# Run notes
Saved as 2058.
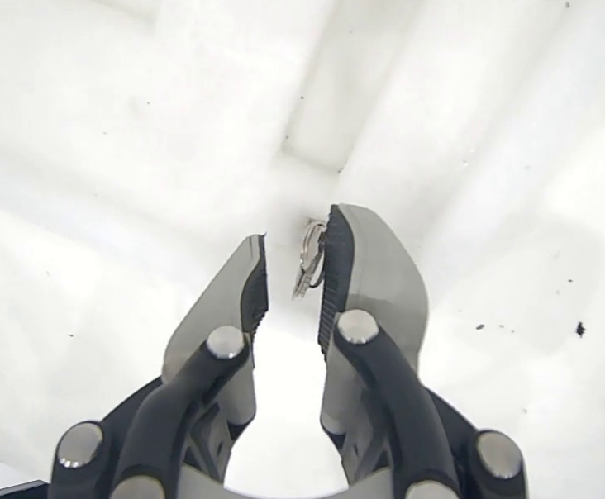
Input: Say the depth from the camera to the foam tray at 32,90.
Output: 13.9 cm.
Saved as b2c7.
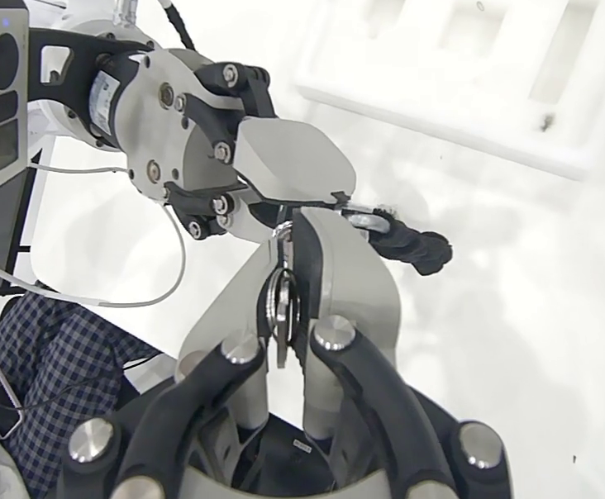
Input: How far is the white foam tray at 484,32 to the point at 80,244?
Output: 61.0 cm.
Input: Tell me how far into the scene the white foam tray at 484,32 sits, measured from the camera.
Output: 36.6 cm.
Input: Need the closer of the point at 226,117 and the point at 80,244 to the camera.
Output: The point at 226,117.
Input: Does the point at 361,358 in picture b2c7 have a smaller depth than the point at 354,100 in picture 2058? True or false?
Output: True.
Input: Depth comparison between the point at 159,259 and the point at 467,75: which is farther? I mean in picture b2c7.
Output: The point at 159,259.
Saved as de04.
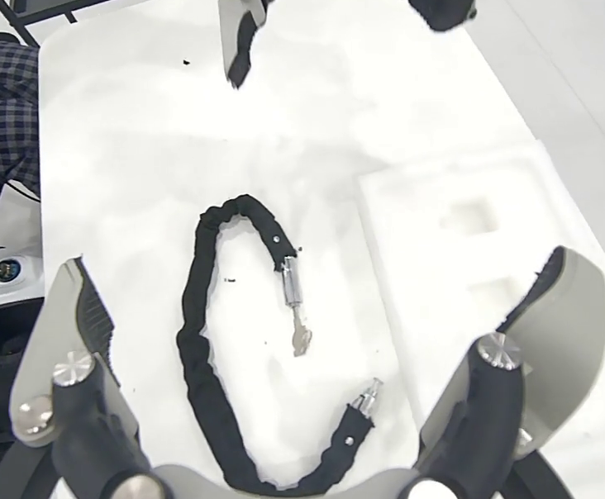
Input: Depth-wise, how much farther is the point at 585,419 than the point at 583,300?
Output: 25.2 cm.
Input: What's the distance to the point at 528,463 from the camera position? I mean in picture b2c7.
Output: 37.2 cm.
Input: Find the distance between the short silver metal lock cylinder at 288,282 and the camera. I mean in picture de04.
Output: 41.6 cm.
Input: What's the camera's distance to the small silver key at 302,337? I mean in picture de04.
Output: 40.6 cm.
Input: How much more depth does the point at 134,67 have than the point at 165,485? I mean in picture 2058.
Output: 6.6 cm.
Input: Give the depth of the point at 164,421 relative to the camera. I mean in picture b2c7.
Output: 7.1 cm.
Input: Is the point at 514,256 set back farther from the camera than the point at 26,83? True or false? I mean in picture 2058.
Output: True.
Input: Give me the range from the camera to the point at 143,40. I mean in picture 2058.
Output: 12.2 cm.
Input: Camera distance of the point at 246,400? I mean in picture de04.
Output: 39.1 cm.
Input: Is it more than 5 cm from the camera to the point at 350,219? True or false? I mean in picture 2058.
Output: True.
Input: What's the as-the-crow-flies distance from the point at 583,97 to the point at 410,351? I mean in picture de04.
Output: 124.1 cm.
